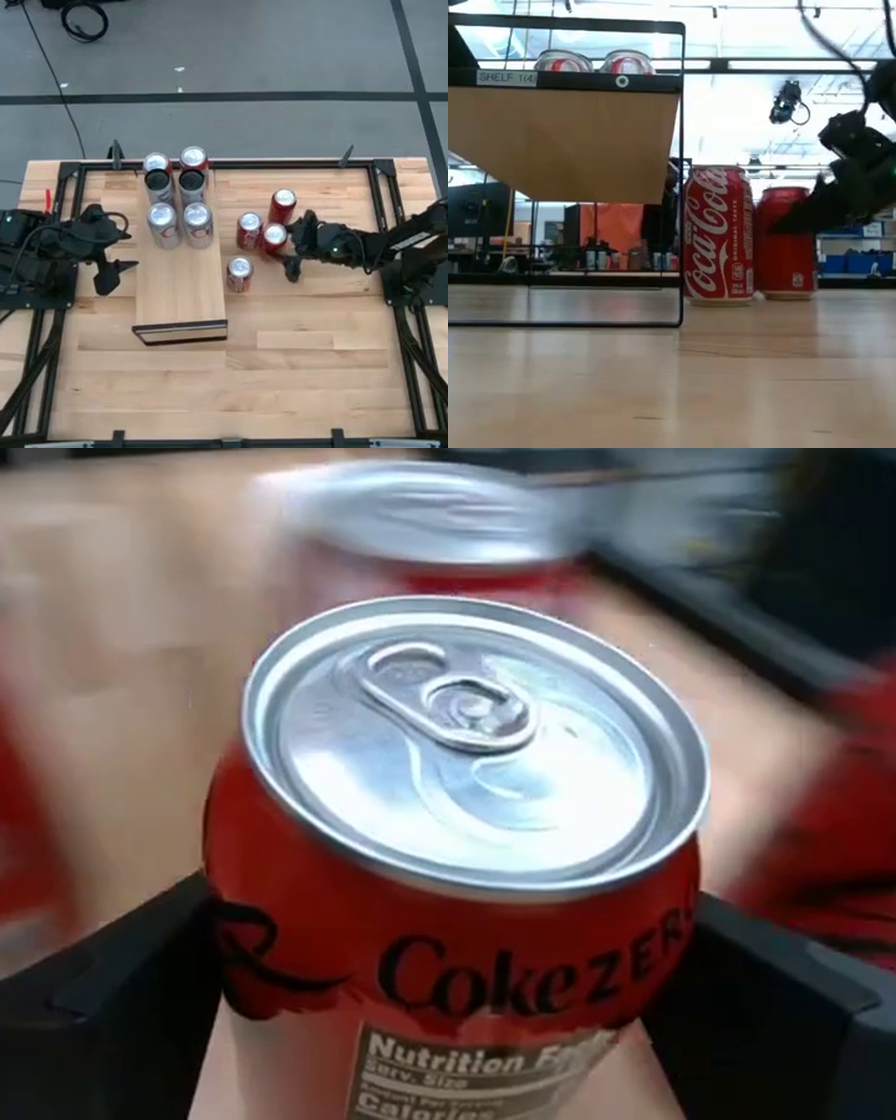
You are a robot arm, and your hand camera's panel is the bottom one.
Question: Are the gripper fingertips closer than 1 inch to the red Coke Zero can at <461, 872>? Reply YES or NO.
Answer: NO.

